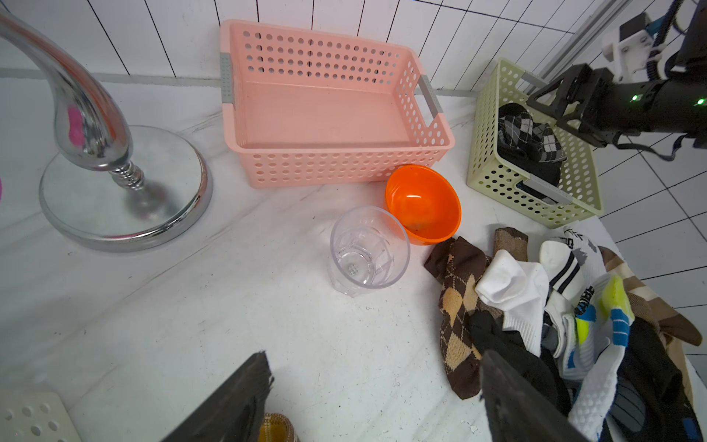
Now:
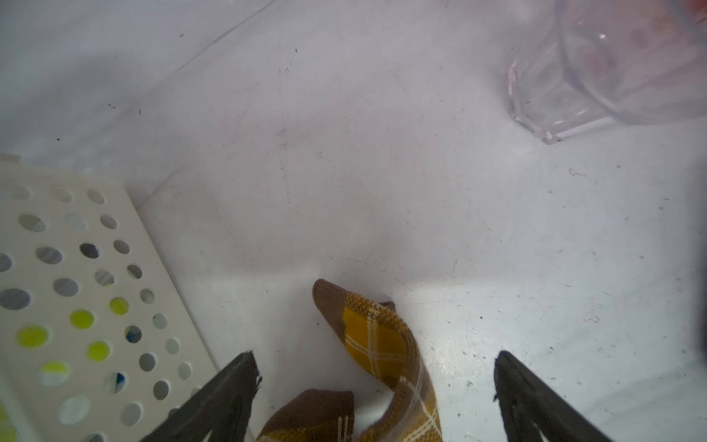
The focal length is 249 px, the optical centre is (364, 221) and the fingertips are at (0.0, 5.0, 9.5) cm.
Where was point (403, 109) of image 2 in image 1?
[278, 294]
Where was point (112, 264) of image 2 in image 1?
out of view
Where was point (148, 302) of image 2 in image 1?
out of view
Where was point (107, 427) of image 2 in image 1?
out of view
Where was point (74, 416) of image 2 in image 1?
out of view
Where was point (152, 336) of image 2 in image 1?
out of view
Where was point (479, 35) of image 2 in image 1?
[312, 253]
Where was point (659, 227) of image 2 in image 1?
[411, 325]
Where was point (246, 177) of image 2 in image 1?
[173, 359]
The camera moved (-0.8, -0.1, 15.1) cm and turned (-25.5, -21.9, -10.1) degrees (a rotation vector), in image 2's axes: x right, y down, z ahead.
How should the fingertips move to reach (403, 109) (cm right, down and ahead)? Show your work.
In image 1: (278, 294)
Lens distortion: small, but non-square pixels can throw off triangulation
Estimated depth ≈ 14.8 cm
Right of the camera ≈ 2.3 cm
Down from the camera ≈ -6.3 cm
Offset = (right, down, depth) - fingertips = (2.3, -6.3, 14.8) - (0.0, 5.0, 9.5) = (2.3, -11.3, 5.3) cm
Between the fingers? no
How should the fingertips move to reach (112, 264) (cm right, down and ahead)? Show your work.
In image 1: out of view, so can't triangulate
Estimated depth ≈ 12.6 cm
Right of the camera ≈ -12.9 cm
Down from the camera ≈ 2.0 cm
Offset = (right, down, depth) - fingertips = (-12.9, 2.0, 12.6) - (0.0, 5.0, 9.5) = (-12.9, -3.0, 3.1) cm
Between the fingers? no
